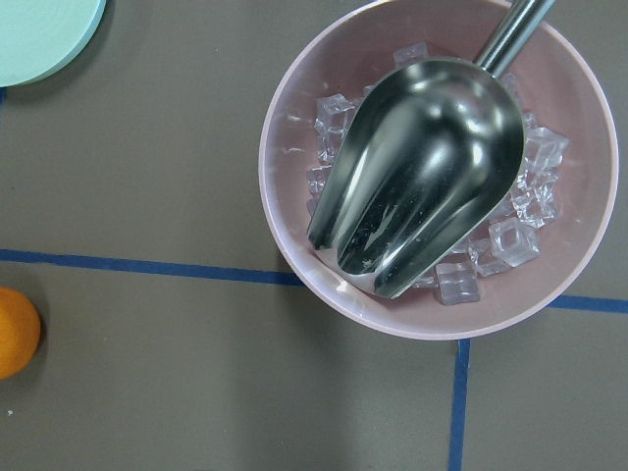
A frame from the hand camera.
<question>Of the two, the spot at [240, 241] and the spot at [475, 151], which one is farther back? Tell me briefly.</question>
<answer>Probably the spot at [240, 241].</answer>
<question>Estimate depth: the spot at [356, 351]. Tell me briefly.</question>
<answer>Approximately 0.354 metres.</answer>
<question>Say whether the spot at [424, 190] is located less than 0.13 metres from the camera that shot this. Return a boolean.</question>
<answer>false</answer>
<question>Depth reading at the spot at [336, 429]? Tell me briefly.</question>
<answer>About 0.354 metres from the camera.</answer>
